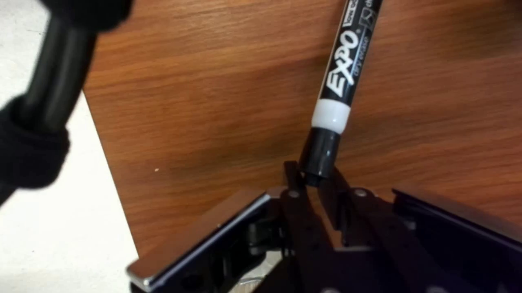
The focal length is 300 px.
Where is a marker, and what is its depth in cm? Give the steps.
Location: (336, 78)
Edge pixels: (322, 85), (354, 94)
Size in pixels = √((354 − 322)² + (94 − 85)²) = 33 px
Actual size ≈ 1.7 cm
Depth = focal length × actual size ÷ size in pixels = 300 × 1.7 ÷ 33 = 15.5 cm
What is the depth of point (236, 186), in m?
0.208
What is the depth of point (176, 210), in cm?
21.7
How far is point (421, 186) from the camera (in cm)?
19.9
